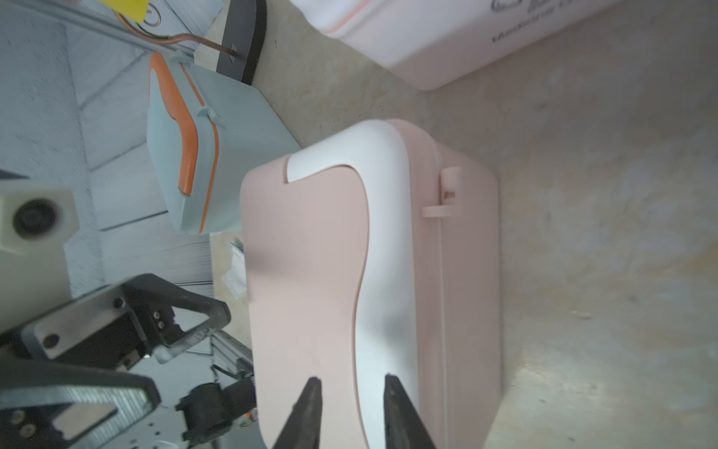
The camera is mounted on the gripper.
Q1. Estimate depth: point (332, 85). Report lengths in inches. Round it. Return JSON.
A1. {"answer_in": 13}

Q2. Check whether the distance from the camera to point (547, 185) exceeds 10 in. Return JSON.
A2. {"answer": false}

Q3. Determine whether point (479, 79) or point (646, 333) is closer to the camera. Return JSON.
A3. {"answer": "point (646, 333)"}

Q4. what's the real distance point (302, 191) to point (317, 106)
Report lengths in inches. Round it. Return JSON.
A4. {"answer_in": 10}

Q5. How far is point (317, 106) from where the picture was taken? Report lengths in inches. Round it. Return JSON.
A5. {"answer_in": 14}

